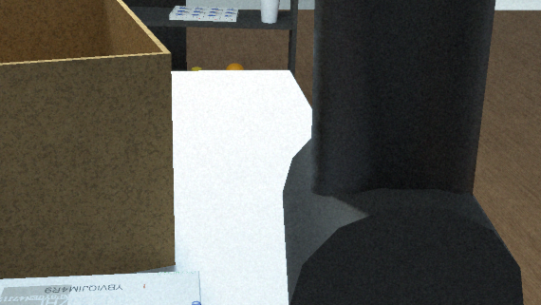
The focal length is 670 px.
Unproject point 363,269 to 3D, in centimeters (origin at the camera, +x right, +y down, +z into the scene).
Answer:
(3.8, 4.7, 27.4)

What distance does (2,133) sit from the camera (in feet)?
1.440

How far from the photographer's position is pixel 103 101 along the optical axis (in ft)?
1.495

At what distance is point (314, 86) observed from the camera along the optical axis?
29.2 cm

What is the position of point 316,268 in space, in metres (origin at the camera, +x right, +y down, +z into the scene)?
(0.019, 0.047, 0.273)

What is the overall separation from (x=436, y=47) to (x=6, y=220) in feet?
1.094

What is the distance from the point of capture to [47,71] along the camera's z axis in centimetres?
43.4

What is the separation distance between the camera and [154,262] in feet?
1.705

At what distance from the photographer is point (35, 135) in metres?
0.448

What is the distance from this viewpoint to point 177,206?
0.615m

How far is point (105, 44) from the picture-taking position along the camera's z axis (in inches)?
28.84

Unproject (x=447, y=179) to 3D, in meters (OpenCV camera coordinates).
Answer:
(0.073, 0.011, 0.281)

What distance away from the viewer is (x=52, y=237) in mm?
481
